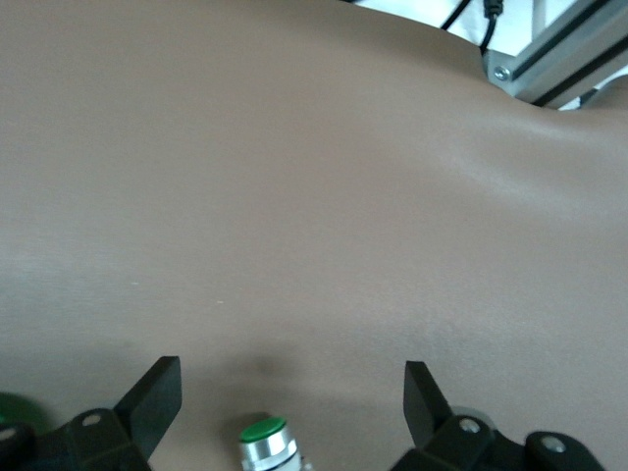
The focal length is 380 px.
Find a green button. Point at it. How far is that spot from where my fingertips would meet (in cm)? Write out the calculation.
Where the fingertips would meet: at (293, 383), depth ~ 16.4 cm
Green button: at (260, 431), depth ~ 19.4 cm
Ahead = object depth - fingertip depth = 19.4 - 16.4 = 3.0 cm
Right of the fingertips ~ -1.9 cm
Down from the fingertips ~ 3.6 cm
Total distance = sqrt(ahead**2 + right**2 + down**2) = sqrt(3.0**2 + (-1.9)**2 + 3.6**2) = 5.1 cm
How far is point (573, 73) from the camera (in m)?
0.254
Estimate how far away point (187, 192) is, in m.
0.229
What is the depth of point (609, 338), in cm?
26.5
